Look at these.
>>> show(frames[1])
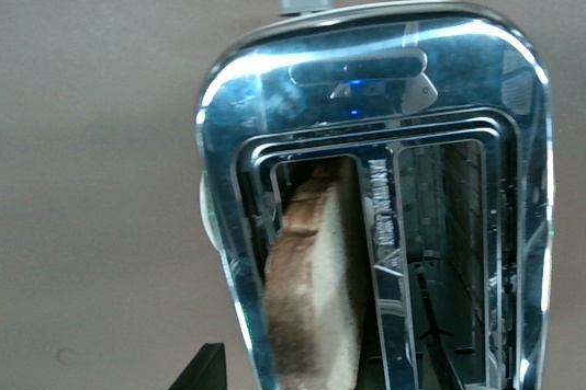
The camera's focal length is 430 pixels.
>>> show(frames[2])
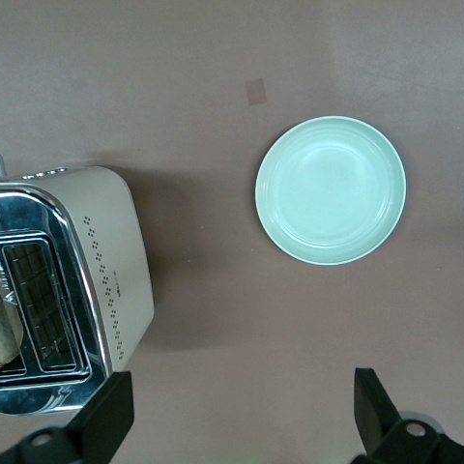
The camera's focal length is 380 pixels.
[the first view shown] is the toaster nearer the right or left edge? right
